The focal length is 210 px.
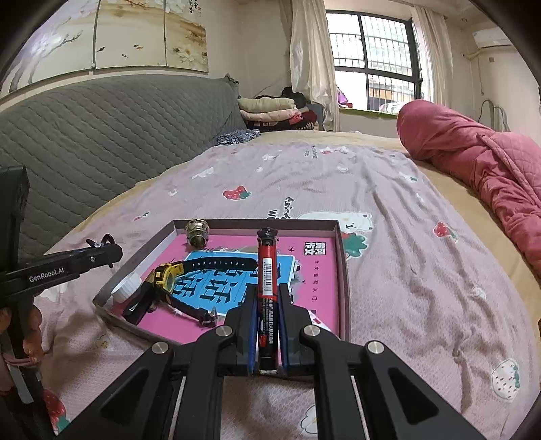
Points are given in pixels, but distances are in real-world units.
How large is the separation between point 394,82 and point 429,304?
3.85m

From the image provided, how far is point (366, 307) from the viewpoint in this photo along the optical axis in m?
0.20

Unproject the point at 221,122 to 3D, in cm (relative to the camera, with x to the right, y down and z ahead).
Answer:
(-35.0, -85.2, 134.7)

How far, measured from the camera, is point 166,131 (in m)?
0.89

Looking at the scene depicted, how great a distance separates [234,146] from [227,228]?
0.86m

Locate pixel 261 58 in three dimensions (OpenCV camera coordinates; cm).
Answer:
(-9.0, -234.2, 197.7)

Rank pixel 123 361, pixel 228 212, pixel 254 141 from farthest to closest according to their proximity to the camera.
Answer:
pixel 254 141 > pixel 228 212 > pixel 123 361

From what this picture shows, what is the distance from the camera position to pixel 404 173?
53.3 cm

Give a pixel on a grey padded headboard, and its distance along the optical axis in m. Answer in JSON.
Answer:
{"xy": [101, 142], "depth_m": 0.551}

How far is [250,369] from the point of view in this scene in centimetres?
6.8

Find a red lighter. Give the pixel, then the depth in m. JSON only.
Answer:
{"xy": [267, 267], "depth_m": 0.113}

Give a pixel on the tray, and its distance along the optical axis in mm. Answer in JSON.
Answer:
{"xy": [254, 222], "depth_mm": 341}

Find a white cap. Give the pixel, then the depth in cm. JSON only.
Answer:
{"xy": [128, 286], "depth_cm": 21.8}

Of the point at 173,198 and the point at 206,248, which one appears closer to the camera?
the point at 206,248

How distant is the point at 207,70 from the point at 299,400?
7.075 feet

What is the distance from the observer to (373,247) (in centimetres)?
29.5

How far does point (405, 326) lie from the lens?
0.17 meters

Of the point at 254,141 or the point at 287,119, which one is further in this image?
the point at 287,119

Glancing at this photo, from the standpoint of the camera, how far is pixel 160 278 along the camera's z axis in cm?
21.7

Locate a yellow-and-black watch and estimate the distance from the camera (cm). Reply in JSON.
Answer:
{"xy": [166, 276], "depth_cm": 22.6}

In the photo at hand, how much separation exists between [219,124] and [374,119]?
2.13m

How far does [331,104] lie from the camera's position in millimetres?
2136
